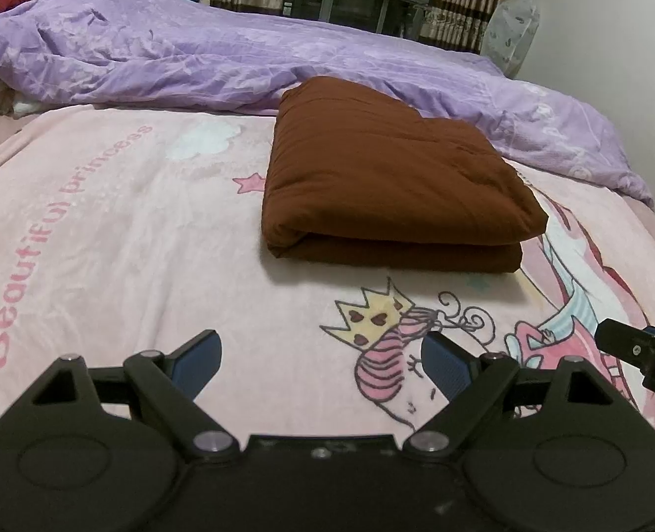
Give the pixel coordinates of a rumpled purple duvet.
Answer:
(215, 57)

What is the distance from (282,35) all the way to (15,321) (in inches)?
35.19

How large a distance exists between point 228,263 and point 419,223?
178mm

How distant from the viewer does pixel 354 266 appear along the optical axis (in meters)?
0.358

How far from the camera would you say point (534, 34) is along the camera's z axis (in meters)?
1.921

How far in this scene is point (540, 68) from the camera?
192.1cm

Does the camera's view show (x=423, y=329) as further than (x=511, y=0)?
No

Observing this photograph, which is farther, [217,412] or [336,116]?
[336,116]

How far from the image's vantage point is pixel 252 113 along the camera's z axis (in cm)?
63.1

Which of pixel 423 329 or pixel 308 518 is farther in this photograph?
pixel 423 329

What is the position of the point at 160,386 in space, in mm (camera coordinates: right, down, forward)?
(-38, 28, 75)

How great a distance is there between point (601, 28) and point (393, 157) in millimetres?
2110

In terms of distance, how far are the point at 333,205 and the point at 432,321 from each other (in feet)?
0.454

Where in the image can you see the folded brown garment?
(389, 181)

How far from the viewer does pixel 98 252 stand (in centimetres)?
30.6

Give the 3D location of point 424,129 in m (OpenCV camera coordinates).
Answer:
(0.117, -0.163, 0.411)

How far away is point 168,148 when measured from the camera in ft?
1.550

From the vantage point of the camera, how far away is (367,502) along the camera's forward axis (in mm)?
47

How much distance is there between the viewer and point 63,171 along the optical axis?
0.390 metres
